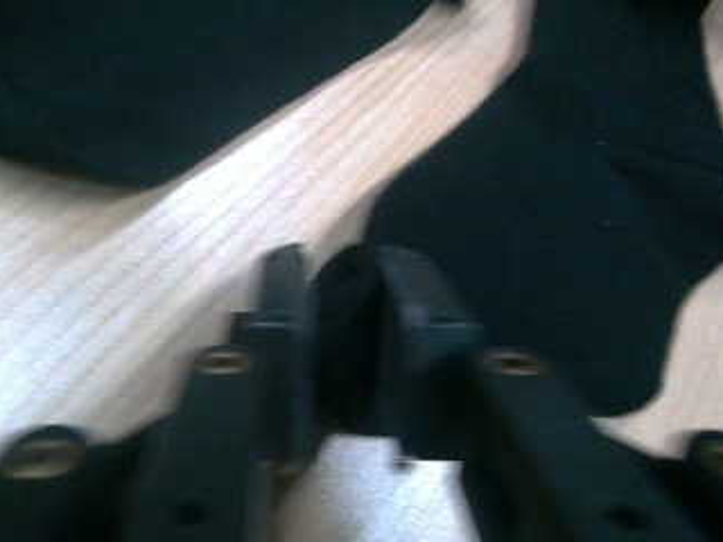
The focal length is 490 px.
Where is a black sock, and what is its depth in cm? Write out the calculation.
Position in the image: (570, 206)
Endpoints: (496, 91), (713, 268)
Apparent span = sqrt((713 - 496)^2 + (268 - 91)^2) = 280 px
Real span ≈ 8.2 cm
Depth = focal length * real span / apparent span = 490 * 8.2 / 280 = 14.3 cm
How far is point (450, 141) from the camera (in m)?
0.14
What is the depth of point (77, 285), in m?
0.10
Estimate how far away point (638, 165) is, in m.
0.15
